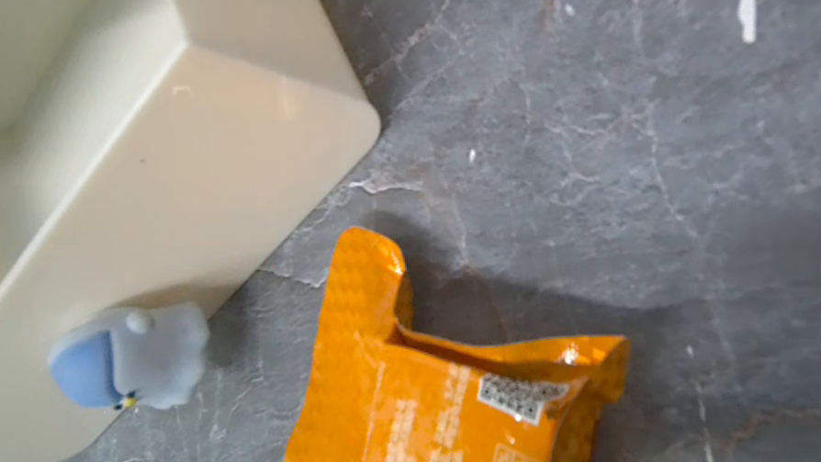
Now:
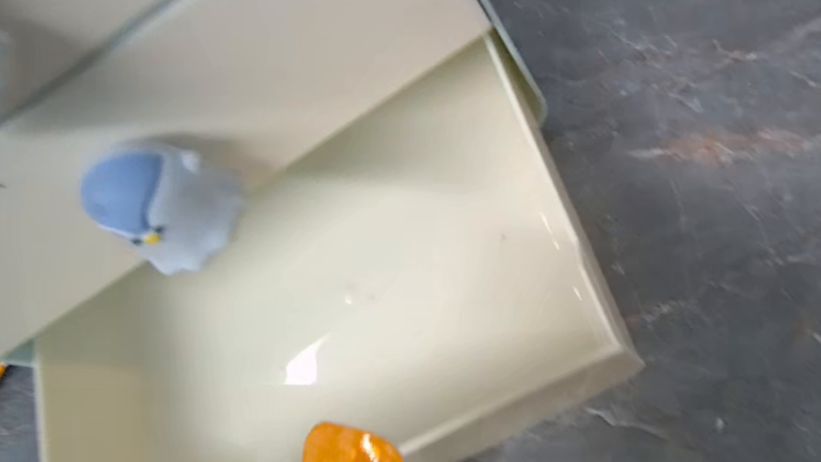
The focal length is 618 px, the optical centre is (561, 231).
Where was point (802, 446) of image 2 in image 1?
[557, 153]
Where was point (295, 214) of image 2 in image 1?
[95, 68]
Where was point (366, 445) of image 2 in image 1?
moved
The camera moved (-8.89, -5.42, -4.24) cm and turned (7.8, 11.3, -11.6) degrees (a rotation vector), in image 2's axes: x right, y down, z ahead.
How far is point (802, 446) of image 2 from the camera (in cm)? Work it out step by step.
In image 1: (557, 153)
Lens distortion: small, but non-square pixels can throw off triangulation
Depth by eye ≈ 16.6 cm
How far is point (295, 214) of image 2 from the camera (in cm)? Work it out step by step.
In image 1: (95, 68)
Lens distortion: small, but non-square pixels can throw off triangulation
Depth by eye ≈ 22.5 cm
